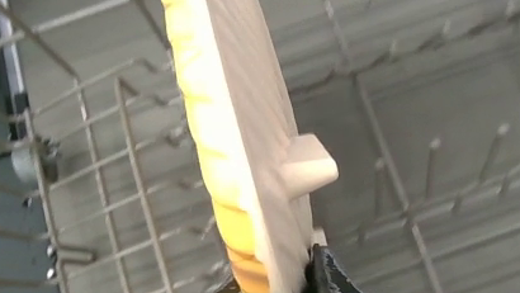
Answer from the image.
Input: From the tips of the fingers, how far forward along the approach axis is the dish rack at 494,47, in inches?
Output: 8.7 in
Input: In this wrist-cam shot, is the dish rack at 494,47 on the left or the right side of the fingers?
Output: right
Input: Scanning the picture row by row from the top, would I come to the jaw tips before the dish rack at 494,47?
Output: no
